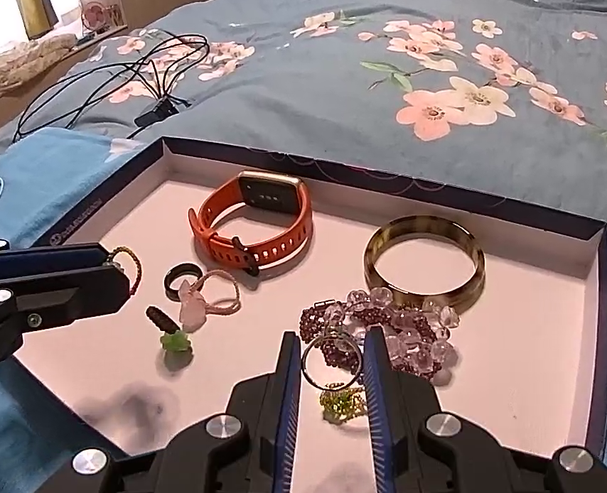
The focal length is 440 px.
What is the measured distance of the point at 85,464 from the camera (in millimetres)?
66

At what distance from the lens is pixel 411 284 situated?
21.0 centimetres

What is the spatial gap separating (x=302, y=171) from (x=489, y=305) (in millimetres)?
133

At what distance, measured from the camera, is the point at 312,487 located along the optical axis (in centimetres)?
14.6

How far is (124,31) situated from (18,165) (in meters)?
2.171

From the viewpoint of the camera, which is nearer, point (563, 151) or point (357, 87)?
point (563, 151)

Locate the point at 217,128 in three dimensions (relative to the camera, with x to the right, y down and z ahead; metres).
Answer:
(-0.102, -0.137, 0.494)

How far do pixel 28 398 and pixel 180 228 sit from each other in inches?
5.53

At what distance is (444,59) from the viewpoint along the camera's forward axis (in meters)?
0.540

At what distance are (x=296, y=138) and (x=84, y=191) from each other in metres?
0.237

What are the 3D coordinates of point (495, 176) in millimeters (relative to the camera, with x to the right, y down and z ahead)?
(178, -65, 377)

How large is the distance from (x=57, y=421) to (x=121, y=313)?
0.231 ft

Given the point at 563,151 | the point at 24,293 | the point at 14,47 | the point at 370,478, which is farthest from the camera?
the point at 14,47

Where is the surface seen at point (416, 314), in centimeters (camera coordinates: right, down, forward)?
(4.9, 3.0, 18.5)

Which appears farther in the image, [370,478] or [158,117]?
[158,117]

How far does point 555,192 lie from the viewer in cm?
35.1

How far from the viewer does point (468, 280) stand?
8.13 inches

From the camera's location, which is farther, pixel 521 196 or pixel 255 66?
pixel 255 66

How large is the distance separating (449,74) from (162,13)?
2.352m

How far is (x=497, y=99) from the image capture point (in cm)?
46.1

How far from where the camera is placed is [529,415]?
5.94 inches

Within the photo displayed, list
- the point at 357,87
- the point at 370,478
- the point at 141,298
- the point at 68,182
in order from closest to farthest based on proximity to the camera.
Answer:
the point at 370,478 → the point at 141,298 → the point at 68,182 → the point at 357,87

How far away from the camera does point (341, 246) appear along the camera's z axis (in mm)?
238
